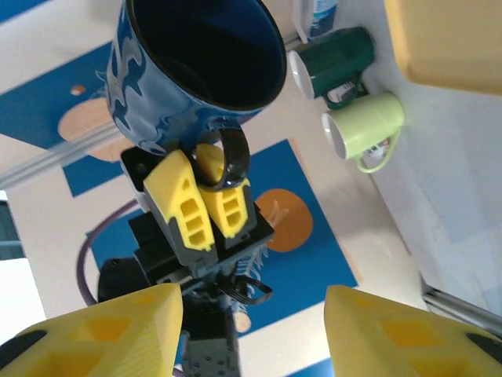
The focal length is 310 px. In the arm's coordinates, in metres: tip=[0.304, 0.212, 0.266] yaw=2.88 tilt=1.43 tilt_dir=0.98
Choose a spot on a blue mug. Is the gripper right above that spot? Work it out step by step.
Blue mug: pixel (196, 66)
Where the gripper would land: right of the picture
Error right in the picture ~ -0.116 m
Error up in the picture ~ -0.145 m
Picture right, in the arm's axes = (cos(yaw), sin(yaw)) = (cos(2.88), sin(2.88)) = (-0.966, 0.259)
Picture up, in the arm's axes = (-sin(yaw), cos(yaw)) = (-0.259, -0.966)
Move = error right * picture right + error up * picture up = -0.116 * (-0.966, 0.259) + (-0.145) * (-0.259, -0.966) = (0.150, 0.110) m
Goal = tip + move = (0.304, 0.212) + (0.150, 0.110) = (0.454, 0.322) m
Distance to move = sqrt(0.150**2 + 0.110**2) = 0.186 m
Lined up (within 0.02 m)? 0.186 >= 0.02, so no
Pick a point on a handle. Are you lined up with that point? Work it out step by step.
Handle: pixel (361, 166)
Where the gripper would land: right of the picture
Error right in the picture ~ 0.044 m, ignoring height (the point only appears left of the landing spot because of the viewpoint)
Error up in the picture ~ -0.389 m
Picture right, in the arm's axes = (cos(yaw), sin(yaw)) = (cos(2.88), sin(2.88)) = (-0.966, 0.259)
Picture up, in the arm's axes = (-sin(yaw), cos(yaw)) = (-0.259, -0.966)
Move = error right * picture right + error up * picture up = 0.044 * (-0.966, 0.259) + (-0.389) * (-0.259, -0.966) = (0.058, 0.387) m
Goal = tip + move = (0.304, 0.212) + (0.058, 0.387) = (0.362, 0.599) m
Distance to move = sqrt(0.058**2 + 0.387**2) = 0.391 m
Lined up (within 0.02 m)? 0.391 >= 0.02, so no
